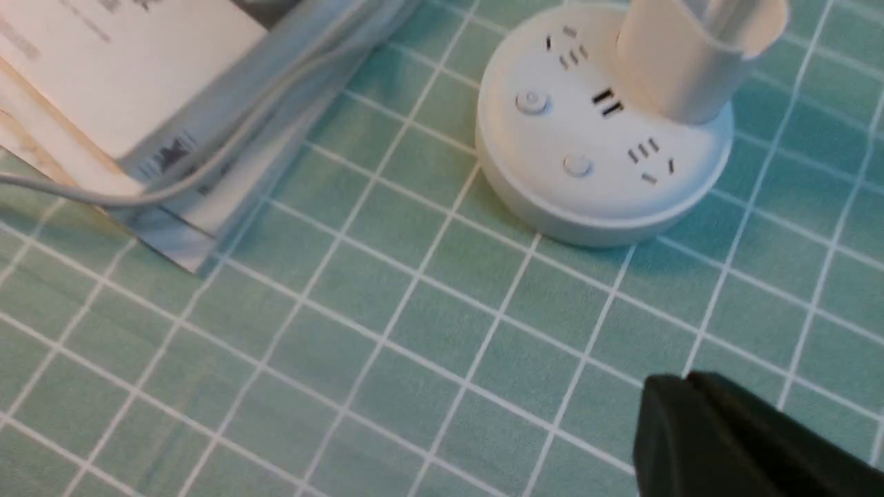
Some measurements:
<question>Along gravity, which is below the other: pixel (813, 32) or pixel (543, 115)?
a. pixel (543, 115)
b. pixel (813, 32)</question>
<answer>b.</answer>
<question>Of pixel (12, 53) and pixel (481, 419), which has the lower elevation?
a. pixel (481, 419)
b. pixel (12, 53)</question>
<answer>a.</answer>
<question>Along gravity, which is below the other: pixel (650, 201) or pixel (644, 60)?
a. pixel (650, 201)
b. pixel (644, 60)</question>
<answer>a.</answer>
